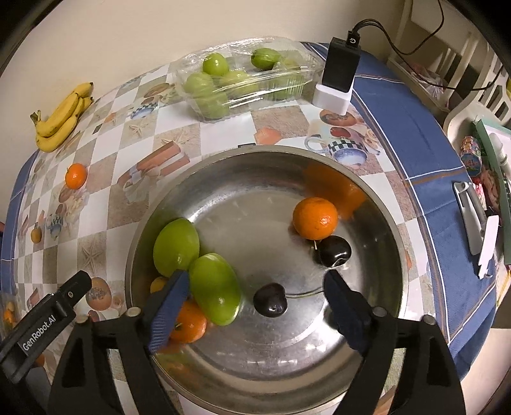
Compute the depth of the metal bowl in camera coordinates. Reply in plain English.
By my estimate, the metal bowl is 5.3 inches from the camera.
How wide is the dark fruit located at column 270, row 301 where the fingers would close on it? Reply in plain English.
The estimated width of the dark fruit located at column 270, row 301 is 1.0 inches.
